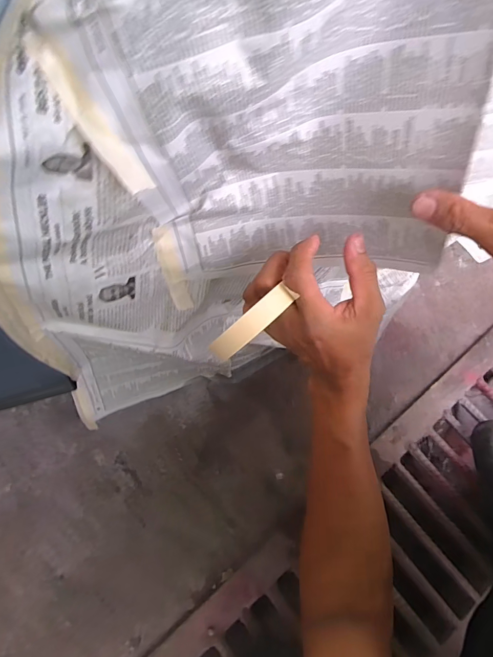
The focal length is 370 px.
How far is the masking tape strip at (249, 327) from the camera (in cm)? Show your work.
Endpoints: (214, 357), (291, 290)
Actual span: about 8.1 cm
Span in the image = sqrt((291 - 214)^2 + (357 - 290)^2) = 102 px
Distance = focal length * actual span / span in the image = 370 * 8.1 / 102 = 29.4 cm
